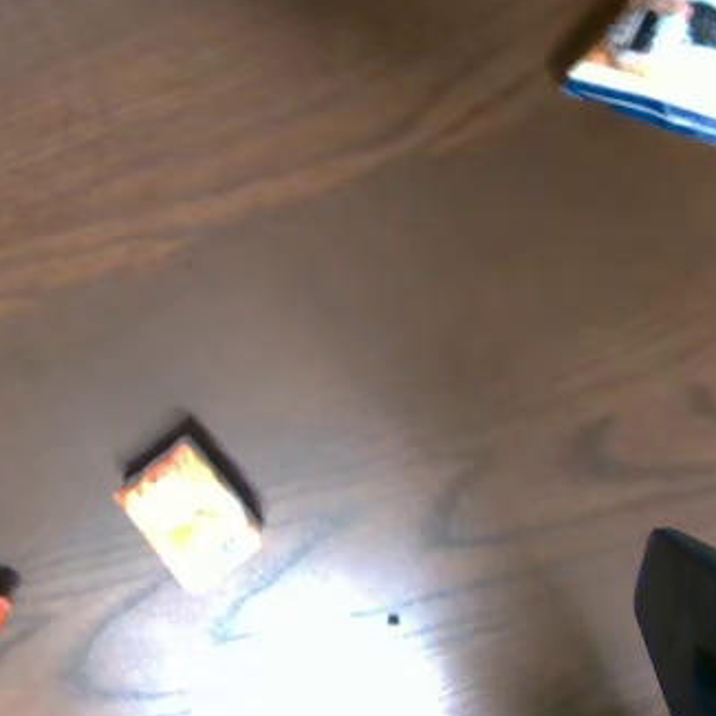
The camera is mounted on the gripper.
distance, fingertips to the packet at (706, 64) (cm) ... 40.6
